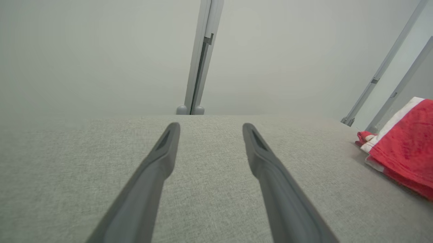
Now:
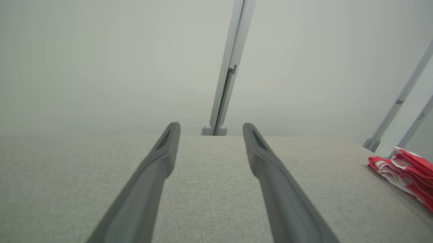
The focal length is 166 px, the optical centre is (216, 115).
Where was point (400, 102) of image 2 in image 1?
[375, 81]
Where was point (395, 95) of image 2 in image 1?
[371, 74]
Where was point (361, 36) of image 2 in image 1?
[346, 8]
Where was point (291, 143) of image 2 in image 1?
[276, 121]
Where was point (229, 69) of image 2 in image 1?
[205, 38]
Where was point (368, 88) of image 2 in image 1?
[348, 66]
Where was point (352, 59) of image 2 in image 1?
[336, 33]
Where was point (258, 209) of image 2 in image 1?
[243, 205]
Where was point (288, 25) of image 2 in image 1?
out of view
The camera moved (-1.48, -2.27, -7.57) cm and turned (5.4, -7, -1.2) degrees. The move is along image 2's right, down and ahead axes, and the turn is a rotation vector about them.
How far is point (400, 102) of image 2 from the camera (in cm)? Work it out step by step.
Match in image 1: (375, 81)
Lens distortion: too large to triangulate
Estimated depth ≈ 92.1 cm
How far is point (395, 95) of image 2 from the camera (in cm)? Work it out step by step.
Match in image 1: (371, 74)
Lens distortion: too large to triangulate
Estimated depth ≈ 91.0 cm
